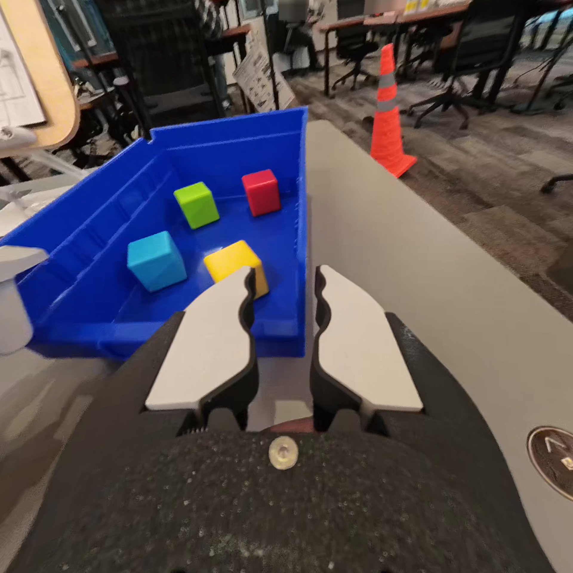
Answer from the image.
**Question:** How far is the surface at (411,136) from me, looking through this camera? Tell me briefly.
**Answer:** Maybe 222.4 centimetres.

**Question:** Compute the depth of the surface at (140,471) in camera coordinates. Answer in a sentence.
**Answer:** I'd say 4.6 centimetres.

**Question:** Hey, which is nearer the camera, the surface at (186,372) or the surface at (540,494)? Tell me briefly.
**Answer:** The surface at (186,372), by the look of it.

